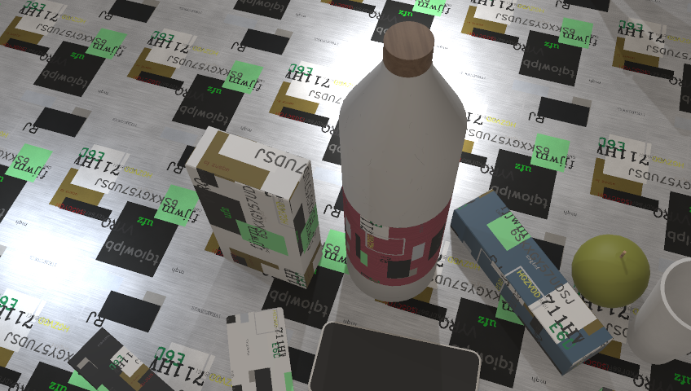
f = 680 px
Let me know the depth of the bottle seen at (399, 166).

Approx. 44.5cm.

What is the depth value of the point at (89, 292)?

Approx. 66.2cm.

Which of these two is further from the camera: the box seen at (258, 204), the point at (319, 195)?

The point at (319, 195).

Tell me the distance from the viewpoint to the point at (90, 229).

Approx. 69.7cm.

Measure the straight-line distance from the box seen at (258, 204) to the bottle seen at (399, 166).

Approx. 13.9cm.

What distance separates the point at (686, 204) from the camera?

Approx. 69.4cm.

